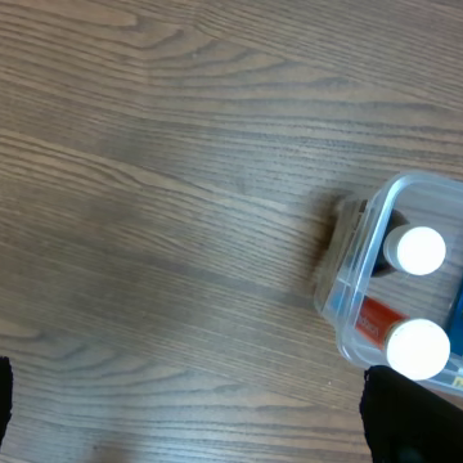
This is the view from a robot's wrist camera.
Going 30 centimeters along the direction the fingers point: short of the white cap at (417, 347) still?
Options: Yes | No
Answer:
No
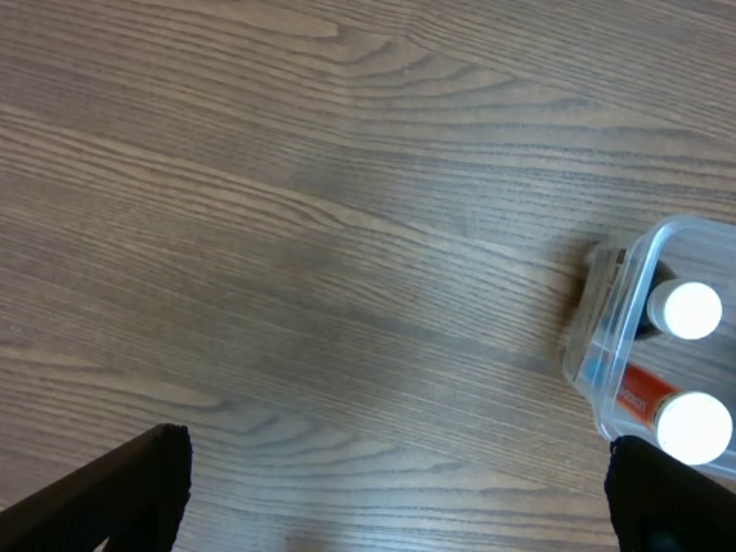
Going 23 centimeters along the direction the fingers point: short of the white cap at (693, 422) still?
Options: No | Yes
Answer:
No
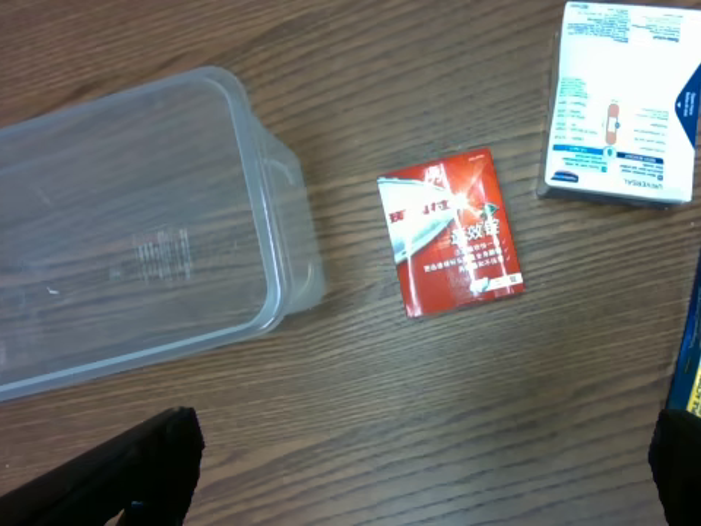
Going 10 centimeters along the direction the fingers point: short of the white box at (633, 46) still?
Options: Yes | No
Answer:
Yes
